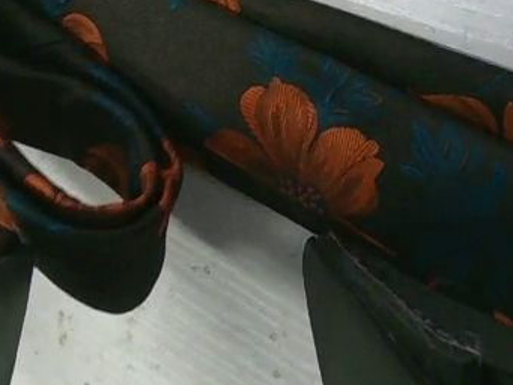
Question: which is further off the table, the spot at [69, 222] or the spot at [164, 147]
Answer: spot at [69, 222]

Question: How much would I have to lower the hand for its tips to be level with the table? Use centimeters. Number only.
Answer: 2.5

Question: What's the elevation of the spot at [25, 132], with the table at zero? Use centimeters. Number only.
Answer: 2.0

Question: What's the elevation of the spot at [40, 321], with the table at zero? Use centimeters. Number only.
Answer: 0.0

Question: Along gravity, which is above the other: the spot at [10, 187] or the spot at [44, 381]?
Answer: spot at [10, 187]

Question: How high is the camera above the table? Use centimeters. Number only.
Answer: 13.6

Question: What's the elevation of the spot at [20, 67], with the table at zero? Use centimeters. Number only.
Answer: 2.3

